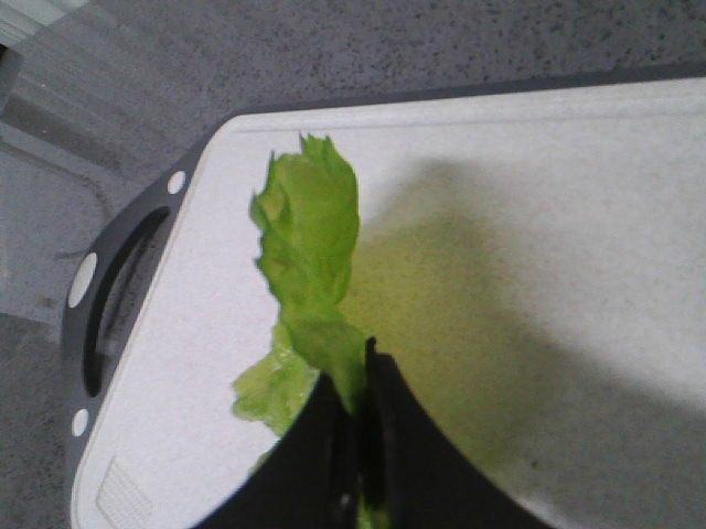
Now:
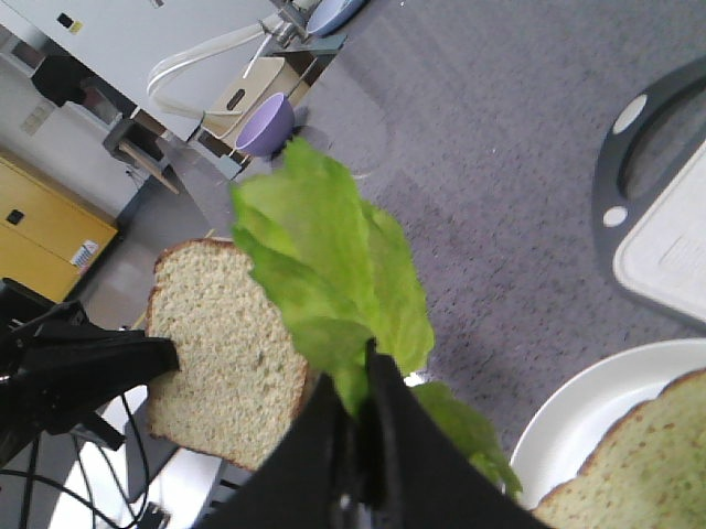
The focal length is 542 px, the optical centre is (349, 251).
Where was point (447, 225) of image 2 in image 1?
out of view
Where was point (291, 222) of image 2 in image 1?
out of view
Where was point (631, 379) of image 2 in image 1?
out of view
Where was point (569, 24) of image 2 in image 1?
[96, 125]
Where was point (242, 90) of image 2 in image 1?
out of view
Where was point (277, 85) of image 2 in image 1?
out of view
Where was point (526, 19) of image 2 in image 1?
[75, 113]
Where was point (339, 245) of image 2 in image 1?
out of view
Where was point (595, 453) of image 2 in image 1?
out of view
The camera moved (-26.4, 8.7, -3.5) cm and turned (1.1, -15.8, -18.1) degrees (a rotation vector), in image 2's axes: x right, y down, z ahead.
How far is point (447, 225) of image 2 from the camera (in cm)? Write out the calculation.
Same point in image 1: out of view, so can't triangulate
Depth ≈ 50.2 cm
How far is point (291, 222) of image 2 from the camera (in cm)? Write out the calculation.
Same point in image 1: out of view, so can't triangulate
Depth ≈ 10.6 cm
